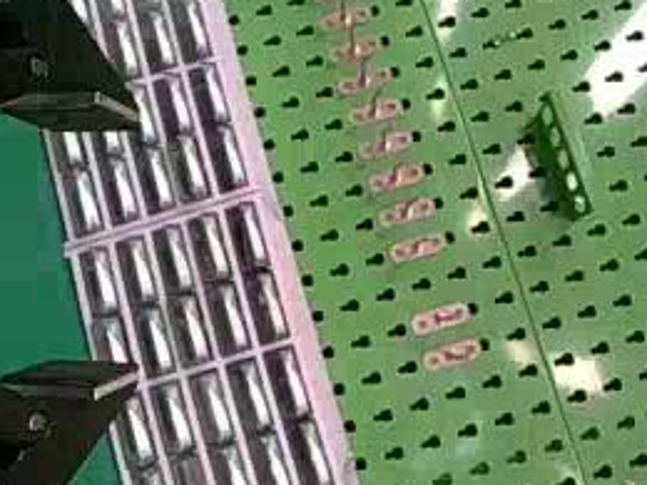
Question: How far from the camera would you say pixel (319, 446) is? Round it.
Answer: 56 cm

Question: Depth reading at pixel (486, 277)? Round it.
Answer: 71 cm

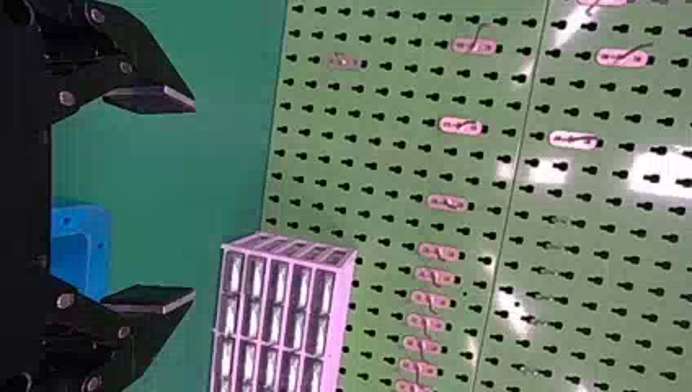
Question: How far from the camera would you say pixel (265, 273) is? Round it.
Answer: 61 cm

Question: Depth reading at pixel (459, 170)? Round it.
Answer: 68 cm

